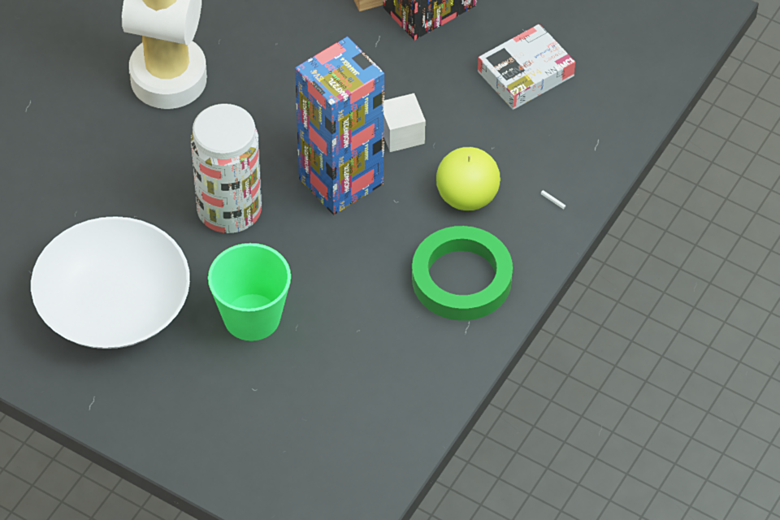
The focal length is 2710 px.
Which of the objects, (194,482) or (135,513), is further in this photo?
(135,513)

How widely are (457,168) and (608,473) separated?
0.940 meters

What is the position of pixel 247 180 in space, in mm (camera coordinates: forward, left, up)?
(2953, 155, 86)

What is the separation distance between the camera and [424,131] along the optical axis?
3080mm

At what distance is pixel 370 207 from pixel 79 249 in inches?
12.95

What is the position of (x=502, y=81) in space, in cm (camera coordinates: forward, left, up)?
(311.6, -12.9, 20.5)

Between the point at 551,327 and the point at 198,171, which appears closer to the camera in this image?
the point at 198,171

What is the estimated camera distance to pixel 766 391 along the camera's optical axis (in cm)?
389.6

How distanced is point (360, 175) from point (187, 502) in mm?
433

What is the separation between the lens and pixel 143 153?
3087 millimetres

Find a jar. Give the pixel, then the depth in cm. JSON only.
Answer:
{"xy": [226, 168], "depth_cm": 292.0}

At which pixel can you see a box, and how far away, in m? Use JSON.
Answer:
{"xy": [340, 125], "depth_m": 2.916}

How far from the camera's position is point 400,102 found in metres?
3.079

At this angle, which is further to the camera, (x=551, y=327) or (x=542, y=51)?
(x=551, y=327)

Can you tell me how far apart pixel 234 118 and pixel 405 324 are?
11.47 inches

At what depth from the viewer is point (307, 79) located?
289.4 cm

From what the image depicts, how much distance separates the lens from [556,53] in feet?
10.304

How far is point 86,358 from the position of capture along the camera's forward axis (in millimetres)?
2928

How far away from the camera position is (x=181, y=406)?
2894 millimetres
